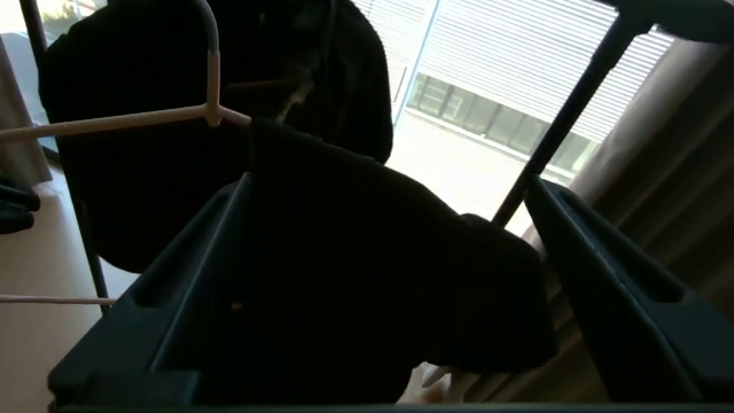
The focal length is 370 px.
[request] I want the depth gap: how far behind the spot at pixel x=699, y=32 is the spot at pixel x=17, y=113?
[reply] ~72.8 cm
[request] I want the depth gap: how far behind the spot at pixel x=344, y=30 is the spot at pixel x=643, y=210?
[reply] ~13.6 cm
[request] I want the depth gap: how far behind the spot at pixel x=713, y=155 is the spot at pixel x=38, y=368?
[reply] ~38.0 cm
